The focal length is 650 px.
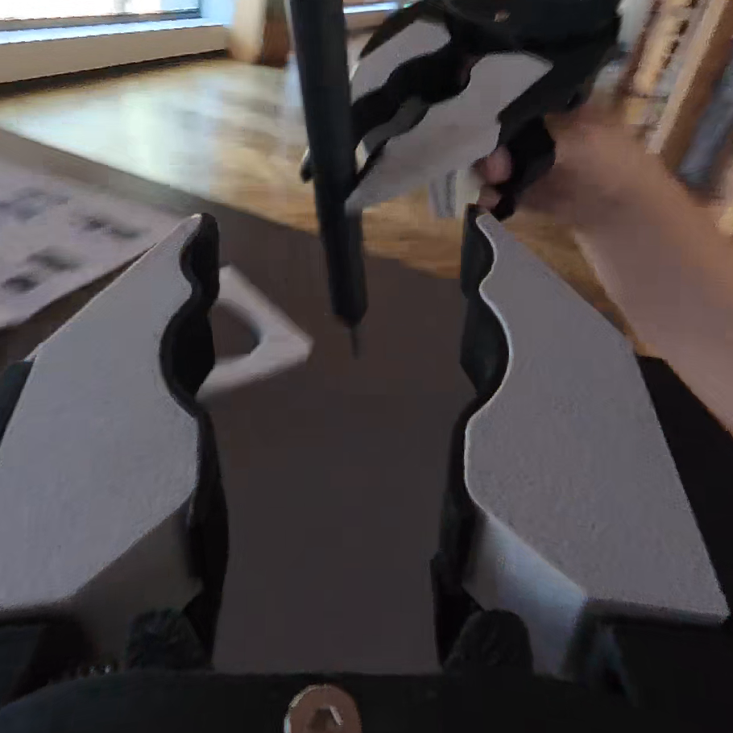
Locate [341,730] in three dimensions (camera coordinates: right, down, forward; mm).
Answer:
(-2, 28, 57)

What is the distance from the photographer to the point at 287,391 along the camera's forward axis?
0.442 meters

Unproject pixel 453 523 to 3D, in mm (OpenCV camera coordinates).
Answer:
(10, 18, 80)

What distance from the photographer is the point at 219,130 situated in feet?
13.684

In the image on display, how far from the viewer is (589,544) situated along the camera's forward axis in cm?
7.2

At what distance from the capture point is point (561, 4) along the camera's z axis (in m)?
0.259

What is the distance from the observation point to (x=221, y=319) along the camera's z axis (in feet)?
1.607

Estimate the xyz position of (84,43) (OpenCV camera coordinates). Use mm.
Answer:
(-2053, -2356, 4338)

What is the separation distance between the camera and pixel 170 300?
0.337 ft

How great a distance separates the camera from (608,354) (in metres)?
0.094

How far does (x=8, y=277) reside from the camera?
471 mm

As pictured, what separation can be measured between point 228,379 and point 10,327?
154 mm

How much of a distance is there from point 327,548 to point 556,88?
9.64 inches

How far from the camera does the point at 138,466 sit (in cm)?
7.8
